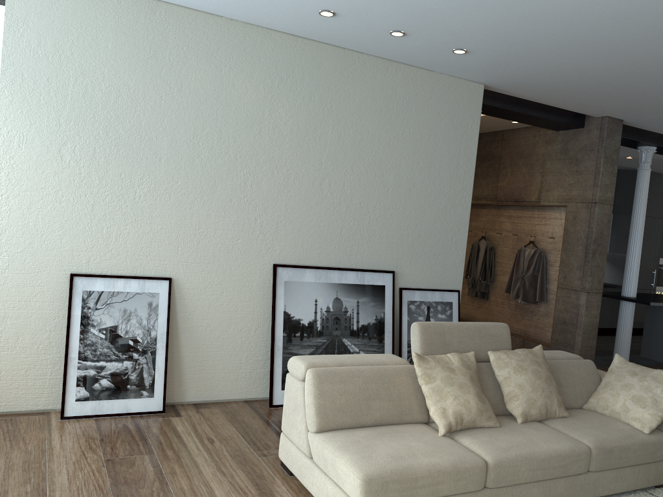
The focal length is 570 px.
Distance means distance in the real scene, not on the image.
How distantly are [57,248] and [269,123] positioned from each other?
1.83 metres

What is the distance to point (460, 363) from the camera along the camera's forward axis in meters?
3.57

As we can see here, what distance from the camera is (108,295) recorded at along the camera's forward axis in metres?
4.12

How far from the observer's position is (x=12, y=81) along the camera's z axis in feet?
12.4

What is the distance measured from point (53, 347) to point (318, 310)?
6.66 feet

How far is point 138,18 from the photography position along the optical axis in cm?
410

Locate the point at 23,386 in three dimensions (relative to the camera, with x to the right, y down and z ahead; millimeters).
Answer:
(-2124, 949, 3961)

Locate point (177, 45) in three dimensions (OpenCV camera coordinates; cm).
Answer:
(-114, -149, 423)

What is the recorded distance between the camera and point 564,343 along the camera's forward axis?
6.66m

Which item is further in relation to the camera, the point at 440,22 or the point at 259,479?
the point at 440,22

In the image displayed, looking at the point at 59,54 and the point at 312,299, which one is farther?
the point at 312,299

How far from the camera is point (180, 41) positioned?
4238 mm

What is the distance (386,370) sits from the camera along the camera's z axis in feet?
11.3

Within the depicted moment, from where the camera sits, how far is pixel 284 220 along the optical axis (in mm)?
4733

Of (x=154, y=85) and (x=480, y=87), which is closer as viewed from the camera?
(x=154, y=85)

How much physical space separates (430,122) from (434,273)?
1.41 metres

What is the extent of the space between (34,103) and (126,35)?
0.79m

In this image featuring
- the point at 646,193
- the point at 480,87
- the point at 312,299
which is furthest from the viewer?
the point at 646,193

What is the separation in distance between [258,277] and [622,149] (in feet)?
20.8

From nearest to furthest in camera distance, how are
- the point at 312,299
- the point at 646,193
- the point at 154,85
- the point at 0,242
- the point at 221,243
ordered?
the point at 0,242, the point at 154,85, the point at 221,243, the point at 312,299, the point at 646,193

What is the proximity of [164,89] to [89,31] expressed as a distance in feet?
2.00

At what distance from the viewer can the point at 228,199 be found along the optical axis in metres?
4.50

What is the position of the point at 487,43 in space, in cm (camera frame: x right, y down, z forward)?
(118, -156, 437)
